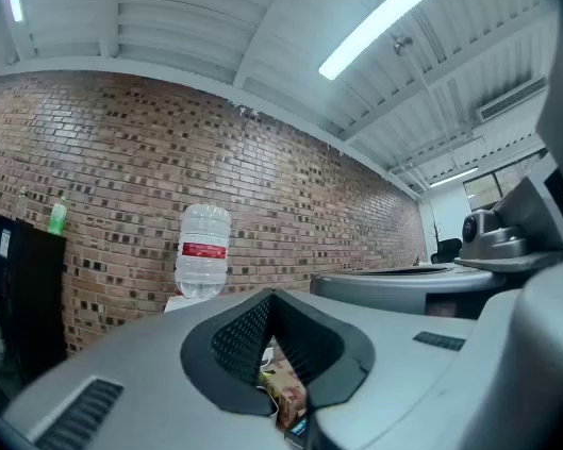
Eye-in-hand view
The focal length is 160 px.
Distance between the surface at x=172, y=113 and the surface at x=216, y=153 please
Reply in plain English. Between the surface at x=172, y=113 and the surface at x=216, y=153, the distance is 55.7 cm.
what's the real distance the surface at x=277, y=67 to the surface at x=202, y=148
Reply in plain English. A string stretched from the surface at x=277, y=67 to the surface at x=202, y=148 would measure 107.9 cm.
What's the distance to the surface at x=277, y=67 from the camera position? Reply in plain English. In camera coordinates, the surface at x=277, y=67 has a depth of 110.0 cm.
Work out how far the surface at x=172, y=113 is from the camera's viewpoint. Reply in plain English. From the viewpoint of this photo, the surface at x=172, y=113 is 97.6 cm away.
